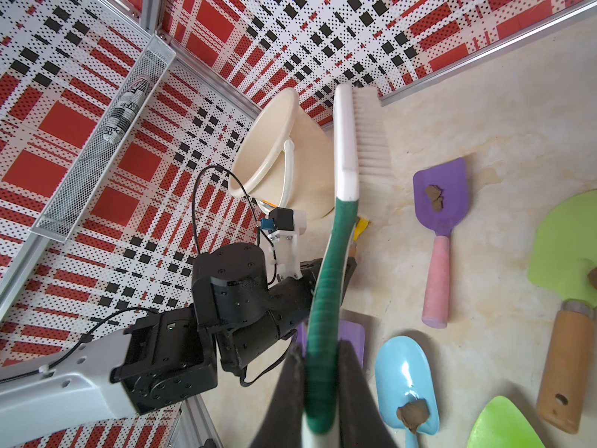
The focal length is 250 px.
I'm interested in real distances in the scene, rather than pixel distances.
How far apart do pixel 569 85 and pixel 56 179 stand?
34.40 inches

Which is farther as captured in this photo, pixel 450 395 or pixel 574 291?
pixel 450 395

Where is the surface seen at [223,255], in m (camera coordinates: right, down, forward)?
(-0.075, 0.030, 0.263)

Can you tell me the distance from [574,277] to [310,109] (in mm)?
670

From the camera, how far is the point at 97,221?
0.606 metres

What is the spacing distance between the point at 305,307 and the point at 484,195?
0.258m

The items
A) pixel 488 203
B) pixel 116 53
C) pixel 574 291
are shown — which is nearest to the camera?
pixel 574 291

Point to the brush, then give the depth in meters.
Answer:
(345, 148), 0.124 meters

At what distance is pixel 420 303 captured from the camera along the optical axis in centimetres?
30.7

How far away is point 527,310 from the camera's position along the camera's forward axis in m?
0.222

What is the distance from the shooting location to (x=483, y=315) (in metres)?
0.249

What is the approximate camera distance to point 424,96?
1.449ft

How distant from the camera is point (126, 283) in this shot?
0.641 m

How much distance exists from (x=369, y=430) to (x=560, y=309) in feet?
0.812

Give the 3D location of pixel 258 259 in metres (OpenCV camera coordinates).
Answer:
(-0.039, 0.033, 0.256)

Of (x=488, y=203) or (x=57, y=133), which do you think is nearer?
(x=488, y=203)

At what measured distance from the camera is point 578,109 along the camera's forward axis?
247 mm

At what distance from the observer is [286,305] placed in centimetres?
30.4
